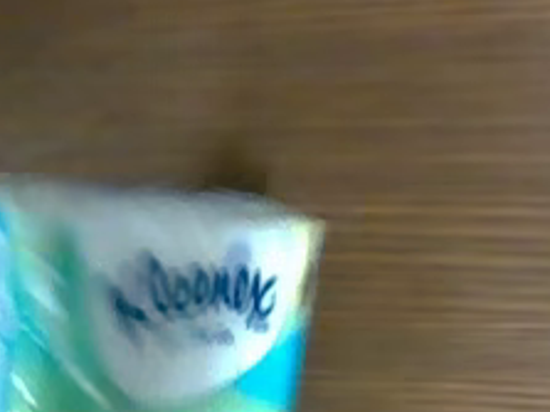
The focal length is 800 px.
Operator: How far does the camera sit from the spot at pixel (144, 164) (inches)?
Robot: 5.5 in
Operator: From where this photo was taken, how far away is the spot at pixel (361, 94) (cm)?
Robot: 13.4 cm
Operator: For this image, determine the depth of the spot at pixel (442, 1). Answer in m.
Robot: 0.131 m
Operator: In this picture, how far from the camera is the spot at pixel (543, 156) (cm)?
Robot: 13.0 cm
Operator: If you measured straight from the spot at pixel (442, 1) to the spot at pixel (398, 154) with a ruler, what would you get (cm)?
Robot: 2.3 cm
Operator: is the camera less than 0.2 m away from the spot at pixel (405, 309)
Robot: Yes
